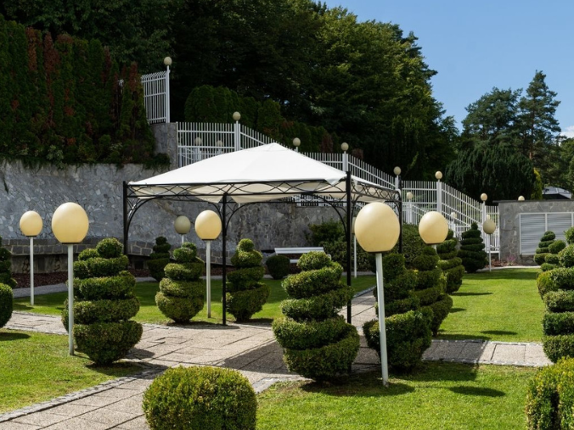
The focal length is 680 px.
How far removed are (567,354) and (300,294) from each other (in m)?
3.46

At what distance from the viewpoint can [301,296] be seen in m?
8.68

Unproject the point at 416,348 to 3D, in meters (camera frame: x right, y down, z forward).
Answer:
(1.79, 1.84, 9.25)

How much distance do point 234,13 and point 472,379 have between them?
34249 millimetres

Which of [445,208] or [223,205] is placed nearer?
[223,205]

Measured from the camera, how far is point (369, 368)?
9804mm

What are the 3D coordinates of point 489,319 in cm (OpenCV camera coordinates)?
(442, 228, 1455)

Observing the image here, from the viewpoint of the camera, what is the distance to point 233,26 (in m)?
39.6

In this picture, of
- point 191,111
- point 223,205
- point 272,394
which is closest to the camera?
point 272,394

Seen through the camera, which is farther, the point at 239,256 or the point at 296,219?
the point at 296,219

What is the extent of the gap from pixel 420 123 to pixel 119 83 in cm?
2332

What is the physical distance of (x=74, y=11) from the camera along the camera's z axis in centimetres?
2941

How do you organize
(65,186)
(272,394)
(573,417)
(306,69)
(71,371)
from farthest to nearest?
(306,69)
(65,186)
(71,371)
(272,394)
(573,417)

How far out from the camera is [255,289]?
14.9 meters

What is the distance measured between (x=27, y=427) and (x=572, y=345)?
21.1 ft

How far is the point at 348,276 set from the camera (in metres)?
10.7

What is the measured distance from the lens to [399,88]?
50.0 m

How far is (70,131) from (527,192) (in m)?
29.9

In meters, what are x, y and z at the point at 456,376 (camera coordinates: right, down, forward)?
(2.30, 2.20, 9.05)

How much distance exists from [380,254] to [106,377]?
418cm

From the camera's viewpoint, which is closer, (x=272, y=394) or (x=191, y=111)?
(x=272, y=394)

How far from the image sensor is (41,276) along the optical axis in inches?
914

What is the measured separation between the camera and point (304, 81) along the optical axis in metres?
42.3
